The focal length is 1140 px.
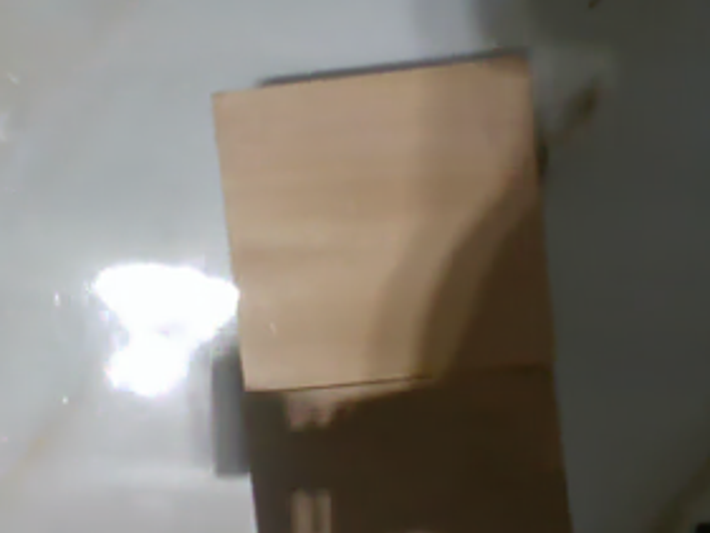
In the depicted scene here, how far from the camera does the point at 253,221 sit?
0.217m

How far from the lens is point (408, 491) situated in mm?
220

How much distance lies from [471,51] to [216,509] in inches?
4.97

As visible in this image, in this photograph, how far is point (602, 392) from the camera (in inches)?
10.97

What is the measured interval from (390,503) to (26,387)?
104mm

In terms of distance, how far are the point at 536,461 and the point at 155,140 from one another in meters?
0.119

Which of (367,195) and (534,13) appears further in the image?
(534,13)

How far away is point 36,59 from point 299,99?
0.288ft

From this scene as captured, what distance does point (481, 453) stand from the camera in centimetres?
22.0

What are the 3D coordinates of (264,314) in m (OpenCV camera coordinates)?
(-0.017, 0.009, 0.218)

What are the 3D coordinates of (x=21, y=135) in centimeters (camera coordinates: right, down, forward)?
(-8.1, -3.2, 27.2)

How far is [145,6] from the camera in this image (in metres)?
0.272

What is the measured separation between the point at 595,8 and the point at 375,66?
53 mm

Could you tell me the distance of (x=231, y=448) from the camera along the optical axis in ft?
0.907

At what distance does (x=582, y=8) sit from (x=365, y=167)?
8.8 cm

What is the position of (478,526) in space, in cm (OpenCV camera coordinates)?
(2.4, 5.0, 22.1)

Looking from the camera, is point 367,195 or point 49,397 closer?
point 367,195

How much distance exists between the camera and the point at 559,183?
0.276 m

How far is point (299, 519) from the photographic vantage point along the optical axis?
22.0 cm

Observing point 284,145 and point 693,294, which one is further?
point 693,294

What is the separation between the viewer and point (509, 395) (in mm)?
220
